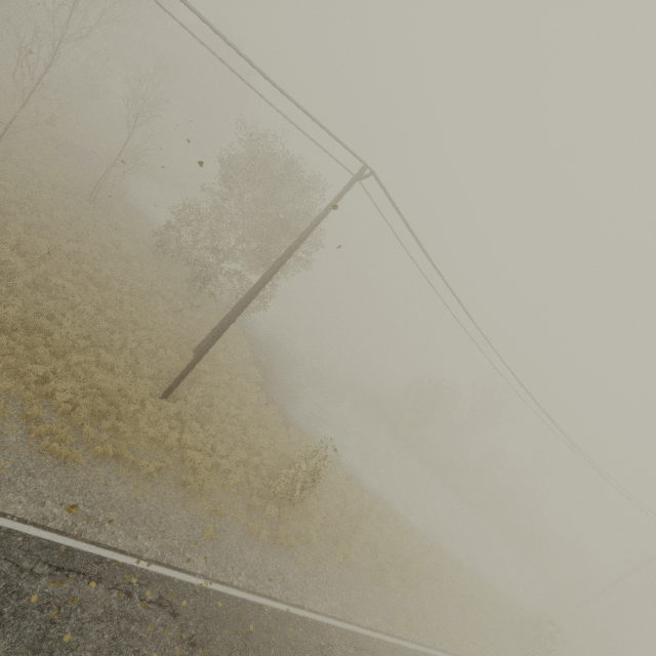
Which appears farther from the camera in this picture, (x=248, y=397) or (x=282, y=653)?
(x=248, y=397)

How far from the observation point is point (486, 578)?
24.0 meters

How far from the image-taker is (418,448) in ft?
107

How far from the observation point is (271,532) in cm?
1291

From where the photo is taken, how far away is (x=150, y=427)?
12609mm

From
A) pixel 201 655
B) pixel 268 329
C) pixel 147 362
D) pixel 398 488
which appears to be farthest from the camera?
pixel 268 329

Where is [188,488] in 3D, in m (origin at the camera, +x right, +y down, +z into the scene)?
(-4.90, 5.62, 11.49)

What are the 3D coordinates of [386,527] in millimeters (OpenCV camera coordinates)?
(3375, 11415, 18781)

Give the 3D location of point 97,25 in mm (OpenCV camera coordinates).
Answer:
(-10704, -14090, 15258)

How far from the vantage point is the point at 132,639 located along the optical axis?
25.1 ft

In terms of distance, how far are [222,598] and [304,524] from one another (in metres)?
5.34

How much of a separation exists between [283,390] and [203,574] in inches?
508

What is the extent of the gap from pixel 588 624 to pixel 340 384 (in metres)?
30.6

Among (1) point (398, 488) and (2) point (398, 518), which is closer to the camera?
(2) point (398, 518)

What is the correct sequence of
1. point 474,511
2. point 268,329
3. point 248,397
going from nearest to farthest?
point 248,397 → point 268,329 → point 474,511

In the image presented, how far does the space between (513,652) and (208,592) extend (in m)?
20.1

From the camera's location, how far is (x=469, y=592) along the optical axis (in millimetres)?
19984

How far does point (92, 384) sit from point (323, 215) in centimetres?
1047

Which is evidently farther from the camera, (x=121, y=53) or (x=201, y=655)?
(x=121, y=53)
